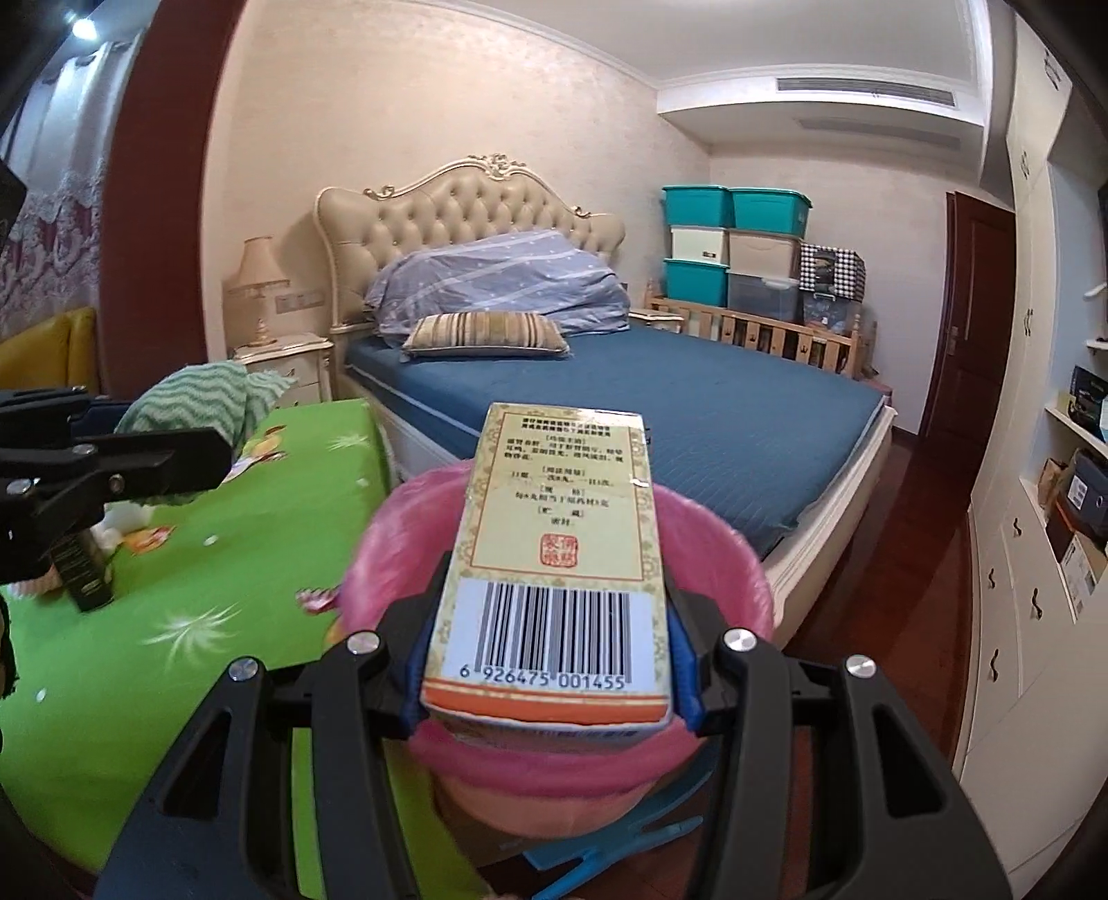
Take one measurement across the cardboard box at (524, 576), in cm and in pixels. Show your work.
Physical span ≈ 4.9 cm
Opposite edges: (449, 571), (663, 586)
Span in the image = √((663 - 449)² + (586 - 571)²) = 215 px
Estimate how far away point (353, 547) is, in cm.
26.5
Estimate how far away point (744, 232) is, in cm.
259.6
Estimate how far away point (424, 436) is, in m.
1.220
